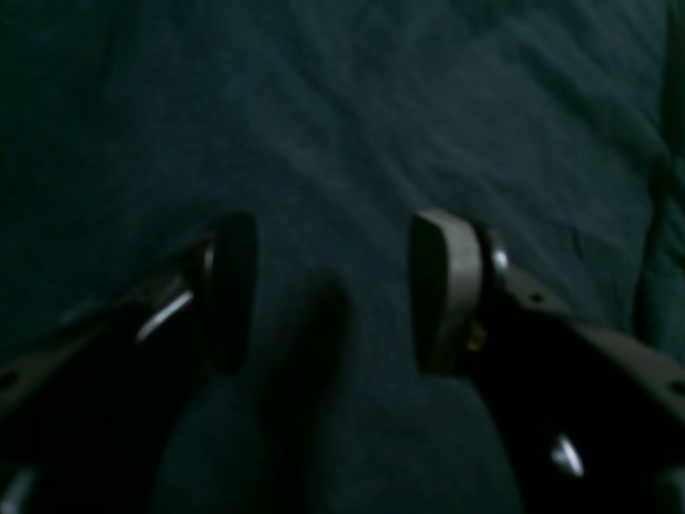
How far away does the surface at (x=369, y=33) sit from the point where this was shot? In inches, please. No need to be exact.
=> around 6 inches
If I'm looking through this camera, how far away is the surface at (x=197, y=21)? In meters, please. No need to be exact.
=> around 0.13 meters
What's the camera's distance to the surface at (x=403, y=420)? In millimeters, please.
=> around 152 millimeters
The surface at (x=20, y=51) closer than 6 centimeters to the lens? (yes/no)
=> no
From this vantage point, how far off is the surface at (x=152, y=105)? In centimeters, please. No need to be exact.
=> around 12 centimeters
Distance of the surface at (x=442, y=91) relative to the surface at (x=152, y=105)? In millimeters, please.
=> around 120 millimeters
